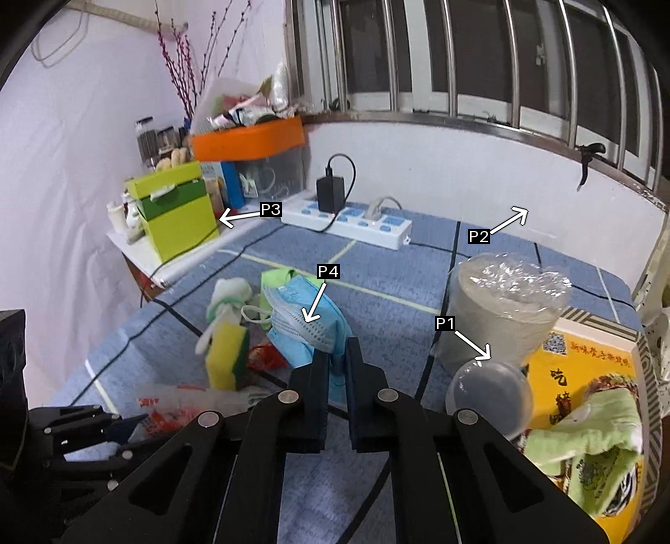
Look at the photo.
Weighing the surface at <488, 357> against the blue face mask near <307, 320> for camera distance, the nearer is the blue face mask near <307, 320>.
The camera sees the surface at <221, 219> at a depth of 59.6 centimetres.
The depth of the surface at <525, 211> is 43.6 centimetres.
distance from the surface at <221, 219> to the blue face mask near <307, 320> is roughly 56.8 centimetres
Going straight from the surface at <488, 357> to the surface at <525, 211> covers 45.8 centimetres.
